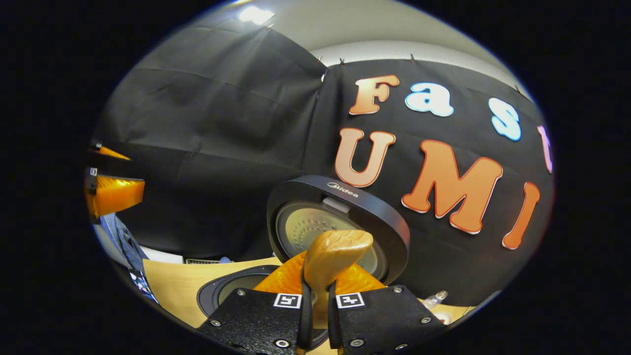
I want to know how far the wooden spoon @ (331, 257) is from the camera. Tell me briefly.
Roughly 0.080 m.
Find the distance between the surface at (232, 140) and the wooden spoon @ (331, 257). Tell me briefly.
roughly 0.825 m
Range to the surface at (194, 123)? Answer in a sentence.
The camera is 0.531 m from the surface at (194, 123).
